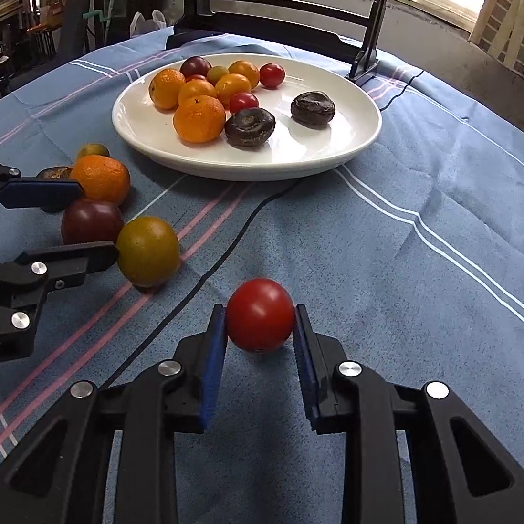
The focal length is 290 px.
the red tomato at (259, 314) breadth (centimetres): 2.7
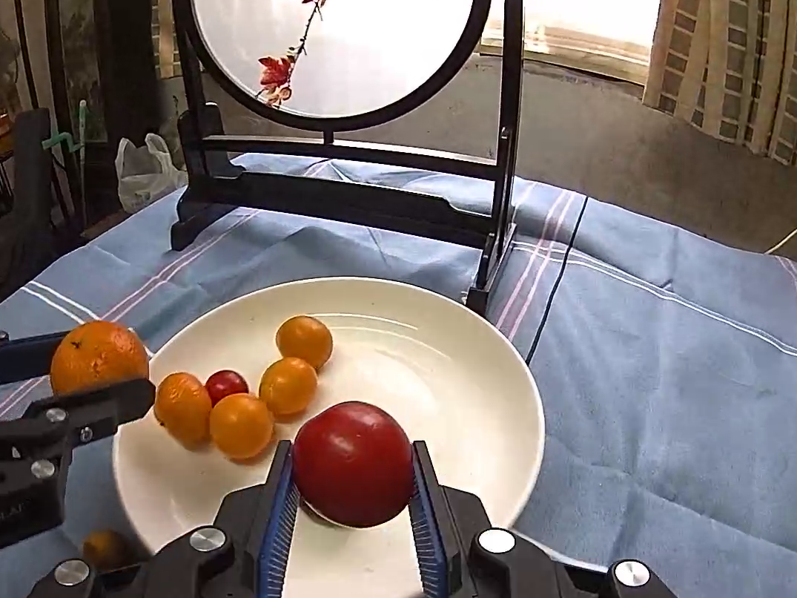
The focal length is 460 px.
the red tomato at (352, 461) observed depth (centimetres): 10.3
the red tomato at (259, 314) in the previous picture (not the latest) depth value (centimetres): 10.9
